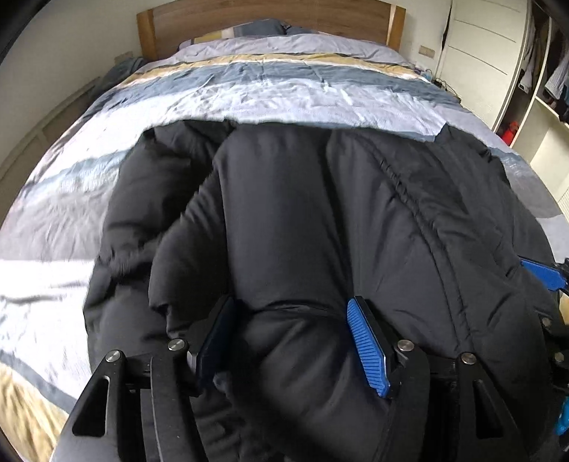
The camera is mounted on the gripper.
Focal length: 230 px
Who's closer to the camera, the duvet located at (x=286, y=89) or the plain black puffy quilted jacket located at (x=323, y=218)?
a: the plain black puffy quilted jacket b: the duvet
Answer: a
The point at (x=249, y=228) — depth?
a: 5.1 in b: 3.5 in
Answer: a
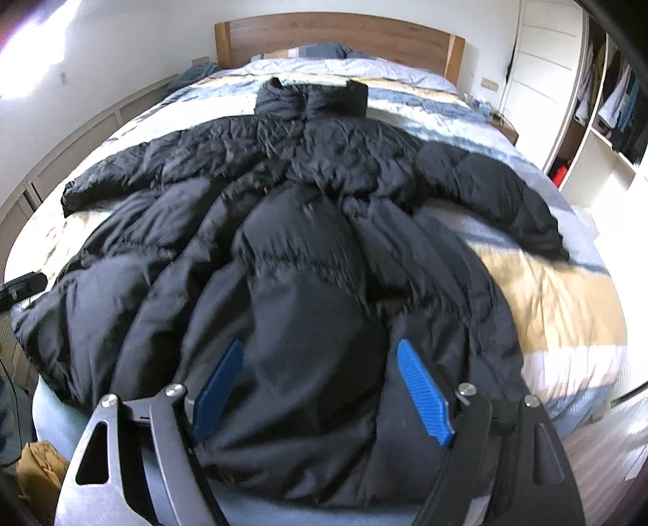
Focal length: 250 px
Who's closer to the camera, the long black puffer coat located at (x=307, y=251) or the point at (x=285, y=358)?
a: the point at (x=285, y=358) b: the long black puffer coat located at (x=307, y=251)
Answer: a
The point at (x=489, y=131) — depth?
a: 28.5 in b: 14.4 in
Answer: a
